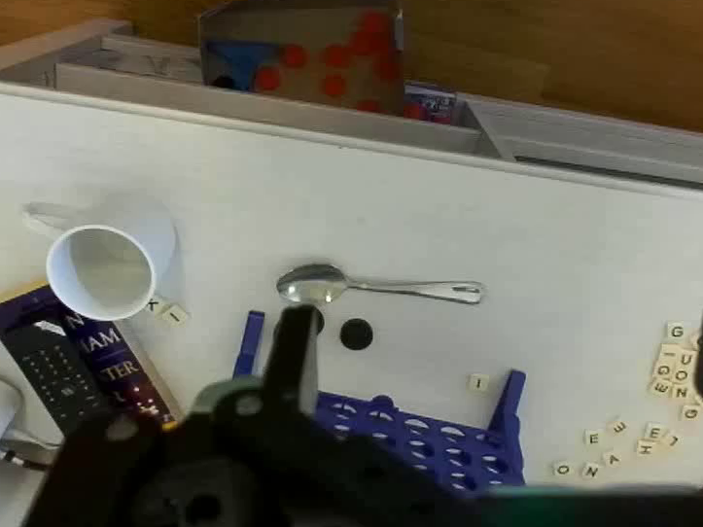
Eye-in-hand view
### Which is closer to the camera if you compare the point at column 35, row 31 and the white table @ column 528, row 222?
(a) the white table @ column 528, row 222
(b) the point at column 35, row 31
a

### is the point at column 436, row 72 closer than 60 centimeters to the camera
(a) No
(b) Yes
a

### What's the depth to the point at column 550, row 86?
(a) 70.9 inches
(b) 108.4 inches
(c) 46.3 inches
c

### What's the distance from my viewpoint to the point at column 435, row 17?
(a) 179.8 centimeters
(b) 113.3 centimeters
b

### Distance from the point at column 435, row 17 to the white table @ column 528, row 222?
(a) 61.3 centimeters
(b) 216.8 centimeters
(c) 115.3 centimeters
a

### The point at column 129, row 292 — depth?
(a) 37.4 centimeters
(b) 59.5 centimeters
b

